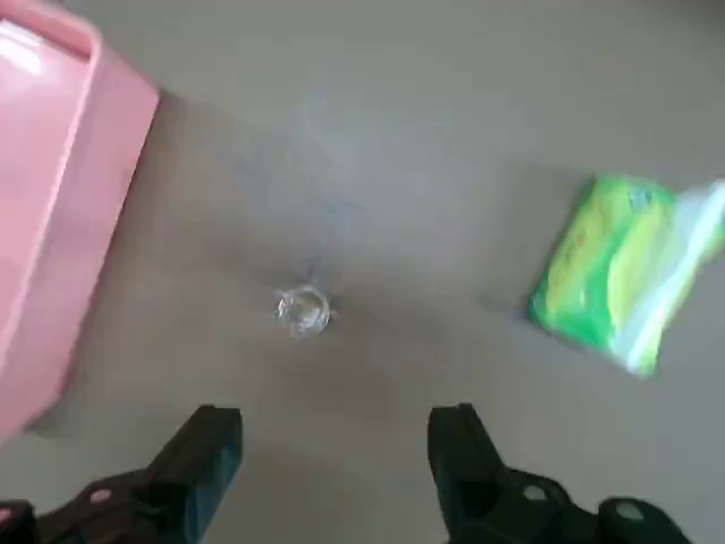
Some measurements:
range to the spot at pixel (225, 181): 37.6cm
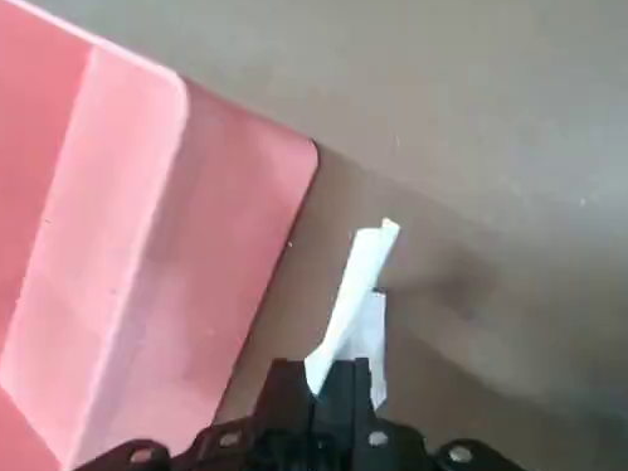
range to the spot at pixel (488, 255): 21.0cm
